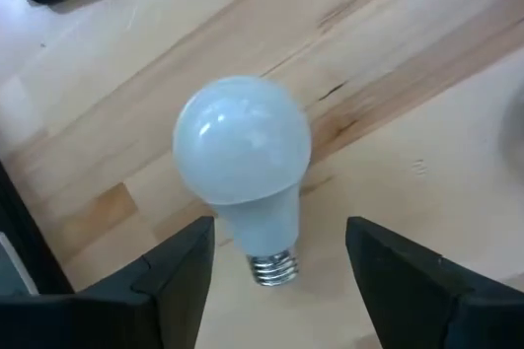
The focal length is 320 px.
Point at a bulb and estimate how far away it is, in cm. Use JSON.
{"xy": [242, 135], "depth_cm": 11.9}
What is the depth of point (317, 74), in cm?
15.6
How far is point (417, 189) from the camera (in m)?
0.153
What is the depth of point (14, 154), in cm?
20.0
